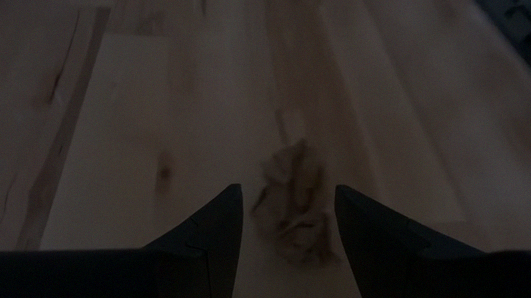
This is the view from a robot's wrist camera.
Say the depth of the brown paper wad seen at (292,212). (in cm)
12.7 centimetres
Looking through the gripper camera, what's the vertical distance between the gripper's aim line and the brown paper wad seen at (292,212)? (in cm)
Down by 1.5 centimetres
